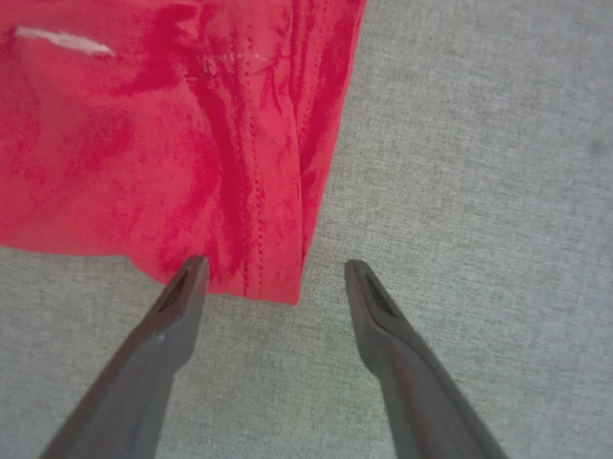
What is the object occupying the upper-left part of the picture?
It is a piece of red fabric with stitched seams, possibly a garment.
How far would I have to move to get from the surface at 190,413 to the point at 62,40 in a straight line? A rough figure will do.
133 mm
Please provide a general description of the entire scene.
A piece of red fabric with stitched seams lies on a plain grey, textured surface, with a pale mark visible near its upper-left corner. Two dark gripper fingers extend into view from the bottom, and the lower edge of the fabric is close to them. The right side of the scene is mostly bare grey surface.
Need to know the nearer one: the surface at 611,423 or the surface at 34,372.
the surface at 34,372
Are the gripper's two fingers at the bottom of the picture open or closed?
The gripper's two fingers are open, with a gap between them.
